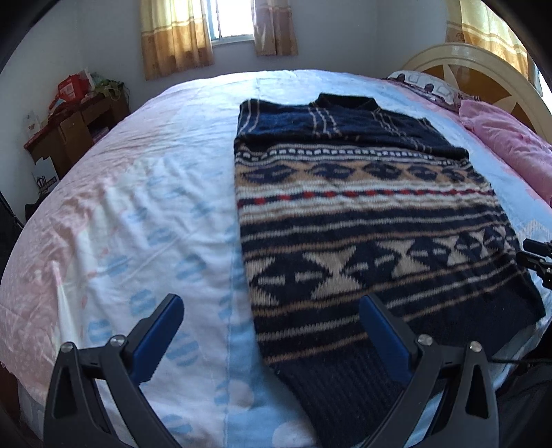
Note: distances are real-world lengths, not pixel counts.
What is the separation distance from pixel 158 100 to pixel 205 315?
103.9 centimetres

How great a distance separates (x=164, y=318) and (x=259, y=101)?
42.9 cm

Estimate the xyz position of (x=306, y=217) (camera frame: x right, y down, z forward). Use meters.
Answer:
(0.035, -0.017, 0.198)

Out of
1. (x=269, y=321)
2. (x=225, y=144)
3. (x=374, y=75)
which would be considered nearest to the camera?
(x=269, y=321)

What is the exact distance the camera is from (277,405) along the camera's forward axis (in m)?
0.11

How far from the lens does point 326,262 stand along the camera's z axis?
17.1 cm

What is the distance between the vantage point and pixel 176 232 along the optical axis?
206 mm

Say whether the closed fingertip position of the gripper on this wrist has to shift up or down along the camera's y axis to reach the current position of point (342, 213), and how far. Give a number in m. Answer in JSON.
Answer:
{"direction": "up", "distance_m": 0.056}

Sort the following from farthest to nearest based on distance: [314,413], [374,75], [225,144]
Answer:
[374,75] > [225,144] > [314,413]

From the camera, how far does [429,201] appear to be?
0.21 metres

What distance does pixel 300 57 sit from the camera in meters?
1.55

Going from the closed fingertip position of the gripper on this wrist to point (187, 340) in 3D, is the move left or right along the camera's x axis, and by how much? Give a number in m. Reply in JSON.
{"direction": "left", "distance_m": 0.065}

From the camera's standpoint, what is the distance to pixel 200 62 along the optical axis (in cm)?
146.0

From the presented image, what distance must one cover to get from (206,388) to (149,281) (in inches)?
4.29

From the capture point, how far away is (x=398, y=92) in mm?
693

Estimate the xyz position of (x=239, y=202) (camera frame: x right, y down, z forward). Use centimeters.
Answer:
(-3.1, -3.4, 21.5)

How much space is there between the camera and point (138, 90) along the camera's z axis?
156.2 cm

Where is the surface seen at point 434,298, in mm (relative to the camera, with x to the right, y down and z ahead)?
(151, 58, 144)

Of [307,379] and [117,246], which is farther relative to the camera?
[117,246]

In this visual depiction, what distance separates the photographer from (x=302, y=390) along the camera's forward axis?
0.11 meters

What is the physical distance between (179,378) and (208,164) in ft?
0.89

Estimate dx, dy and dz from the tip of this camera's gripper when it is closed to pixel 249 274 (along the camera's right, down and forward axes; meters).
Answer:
(-0.016, -0.004, 0.036)

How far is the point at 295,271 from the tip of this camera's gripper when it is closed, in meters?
0.04

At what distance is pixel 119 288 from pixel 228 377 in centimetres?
13.1

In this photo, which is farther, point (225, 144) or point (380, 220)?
point (225, 144)

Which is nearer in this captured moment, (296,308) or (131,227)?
(296,308)

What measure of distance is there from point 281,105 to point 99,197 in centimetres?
38.2
